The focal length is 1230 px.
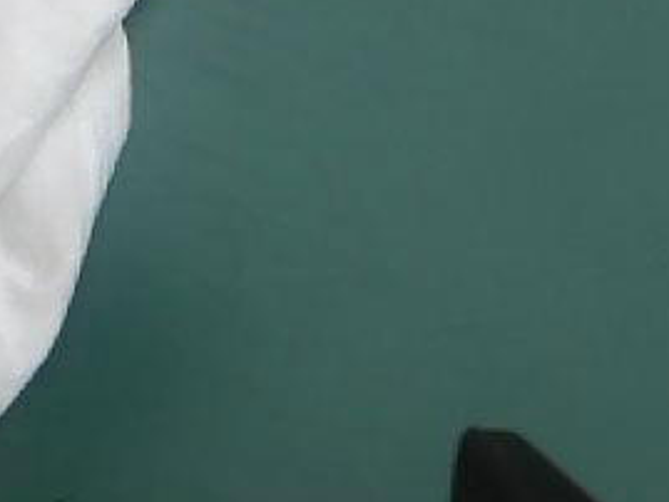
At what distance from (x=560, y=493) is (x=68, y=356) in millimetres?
214

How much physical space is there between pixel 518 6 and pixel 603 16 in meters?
0.024

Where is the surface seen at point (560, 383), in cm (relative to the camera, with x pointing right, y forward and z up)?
(5.9, 33.6, -3.5)

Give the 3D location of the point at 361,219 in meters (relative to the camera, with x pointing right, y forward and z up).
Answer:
(0.007, 0.323, 0.008)

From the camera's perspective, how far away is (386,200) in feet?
1.064

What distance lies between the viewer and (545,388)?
33.5 centimetres

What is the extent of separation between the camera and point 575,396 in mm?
337

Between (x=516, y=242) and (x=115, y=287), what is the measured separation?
0.349 ft

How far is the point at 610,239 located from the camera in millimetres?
339

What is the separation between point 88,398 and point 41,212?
0.049 meters

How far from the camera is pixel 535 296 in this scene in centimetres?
33.4

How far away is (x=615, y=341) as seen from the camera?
33.9cm

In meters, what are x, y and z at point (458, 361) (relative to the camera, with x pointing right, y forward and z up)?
(0.032, 0.329, -0.029)

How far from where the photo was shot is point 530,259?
33.4cm

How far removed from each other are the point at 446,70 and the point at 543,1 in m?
0.033

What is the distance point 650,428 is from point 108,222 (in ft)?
0.503

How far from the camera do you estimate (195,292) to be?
12.28 inches

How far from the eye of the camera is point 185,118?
311 millimetres
